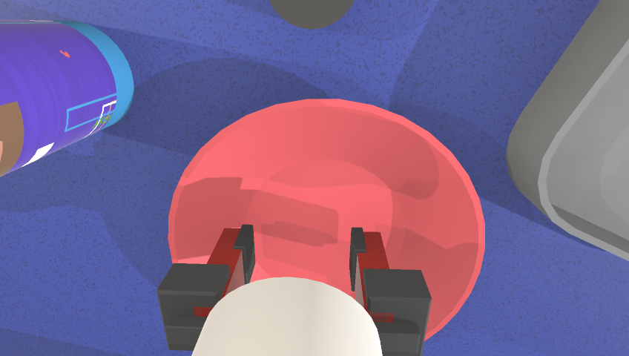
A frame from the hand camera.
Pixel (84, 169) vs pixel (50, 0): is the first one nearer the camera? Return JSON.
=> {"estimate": false}
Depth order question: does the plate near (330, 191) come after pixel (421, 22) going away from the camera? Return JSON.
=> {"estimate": true}
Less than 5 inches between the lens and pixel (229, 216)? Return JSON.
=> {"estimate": false}
